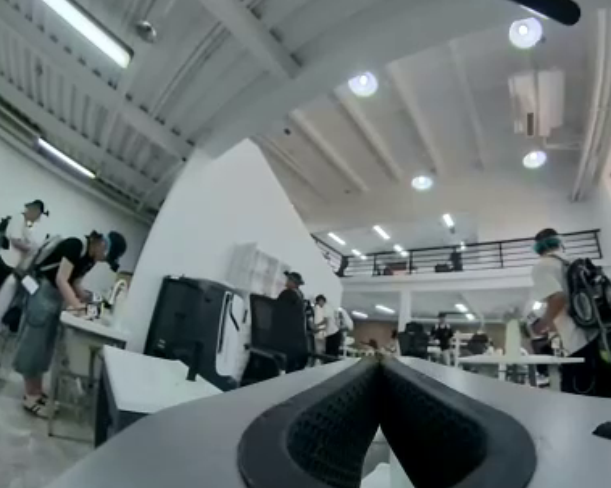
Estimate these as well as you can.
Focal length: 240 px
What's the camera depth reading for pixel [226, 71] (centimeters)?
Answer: 185 cm
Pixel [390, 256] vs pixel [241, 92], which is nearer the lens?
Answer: Pixel [241, 92]
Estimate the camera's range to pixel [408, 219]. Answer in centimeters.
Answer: 650 cm
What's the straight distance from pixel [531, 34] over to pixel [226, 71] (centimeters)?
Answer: 402 cm
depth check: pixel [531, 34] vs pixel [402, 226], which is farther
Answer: Pixel [402, 226]
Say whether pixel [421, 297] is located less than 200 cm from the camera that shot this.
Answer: No
